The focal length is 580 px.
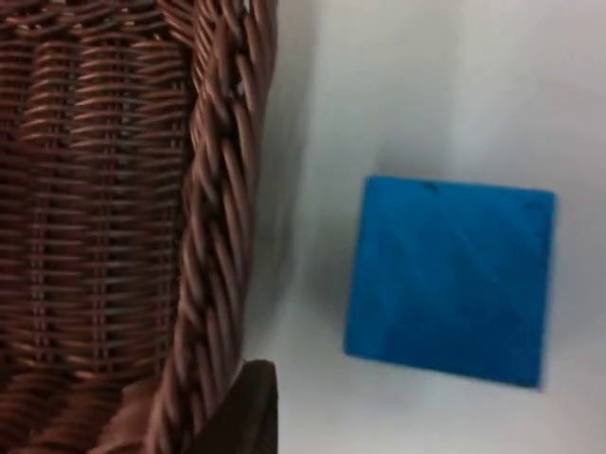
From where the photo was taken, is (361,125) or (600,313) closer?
(600,313)

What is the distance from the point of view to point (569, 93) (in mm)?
196

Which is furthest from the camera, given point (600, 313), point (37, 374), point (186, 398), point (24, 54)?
point (24, 54)

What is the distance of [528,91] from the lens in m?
0.199

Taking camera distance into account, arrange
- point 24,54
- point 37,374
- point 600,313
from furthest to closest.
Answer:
point 24,54
point 37,374
point 600,313

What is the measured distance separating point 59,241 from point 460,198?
143 mm

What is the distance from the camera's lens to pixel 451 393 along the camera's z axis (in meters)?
0.189

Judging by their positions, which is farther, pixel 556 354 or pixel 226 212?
pixel 556 354

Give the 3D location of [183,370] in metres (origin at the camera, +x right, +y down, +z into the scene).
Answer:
(-0.028, 0.030, 0.137)

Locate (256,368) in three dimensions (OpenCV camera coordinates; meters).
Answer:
(-0.009, 0.024, 0.111)

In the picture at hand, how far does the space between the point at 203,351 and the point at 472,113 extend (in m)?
0.127

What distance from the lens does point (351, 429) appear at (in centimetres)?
19.3

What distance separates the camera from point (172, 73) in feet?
0.690

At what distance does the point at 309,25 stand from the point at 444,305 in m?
0.128

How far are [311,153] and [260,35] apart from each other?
6.8 centimetres

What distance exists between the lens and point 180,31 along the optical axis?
0.208m

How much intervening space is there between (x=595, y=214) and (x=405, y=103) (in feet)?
0.240

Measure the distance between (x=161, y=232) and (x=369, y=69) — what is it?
9.6 cm

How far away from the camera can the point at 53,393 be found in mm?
197

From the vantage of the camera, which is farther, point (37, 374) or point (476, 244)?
point (37, 374)

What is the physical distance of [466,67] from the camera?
20.5cm

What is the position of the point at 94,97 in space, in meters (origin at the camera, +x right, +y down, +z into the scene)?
(-0.077, -0.054, 0.216)

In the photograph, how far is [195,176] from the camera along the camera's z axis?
0.487 feet
